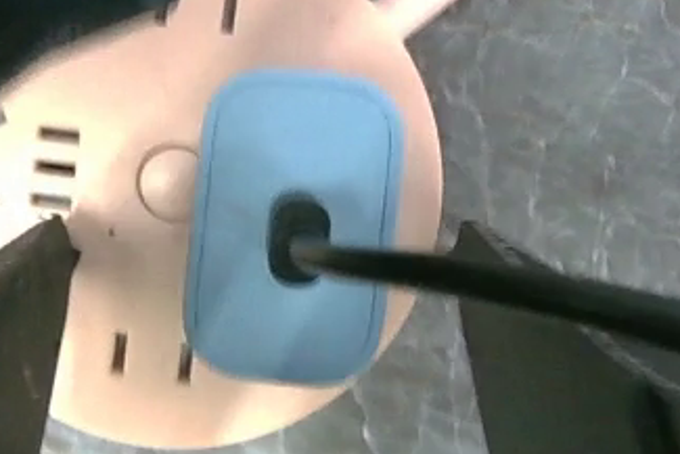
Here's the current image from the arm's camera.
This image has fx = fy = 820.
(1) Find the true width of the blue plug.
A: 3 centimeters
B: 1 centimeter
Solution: A
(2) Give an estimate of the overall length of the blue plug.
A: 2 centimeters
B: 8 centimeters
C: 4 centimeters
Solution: C
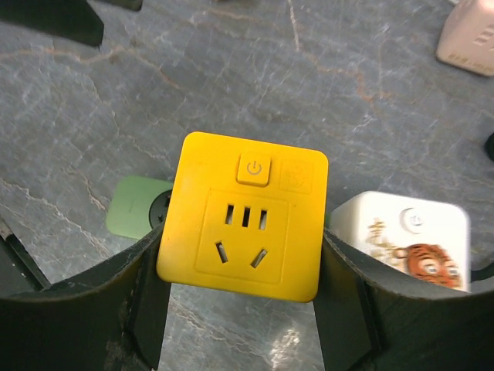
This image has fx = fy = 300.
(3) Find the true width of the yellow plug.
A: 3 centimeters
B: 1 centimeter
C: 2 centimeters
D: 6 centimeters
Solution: D
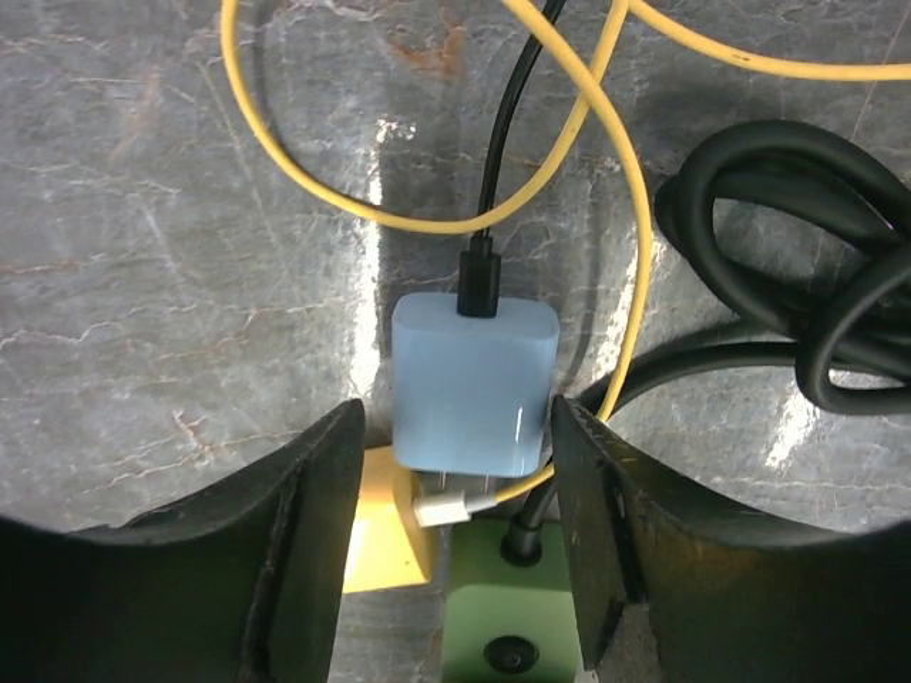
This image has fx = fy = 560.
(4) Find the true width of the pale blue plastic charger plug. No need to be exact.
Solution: 4 centimeters.
